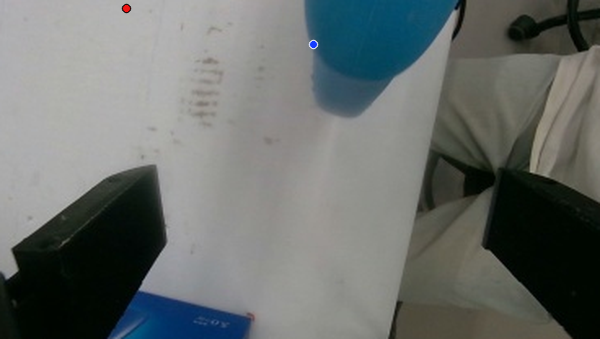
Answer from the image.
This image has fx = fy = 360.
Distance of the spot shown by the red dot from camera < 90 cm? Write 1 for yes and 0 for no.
1

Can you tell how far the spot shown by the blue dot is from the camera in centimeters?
12.7 cm

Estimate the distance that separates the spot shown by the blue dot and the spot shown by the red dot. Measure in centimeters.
33.4 cm

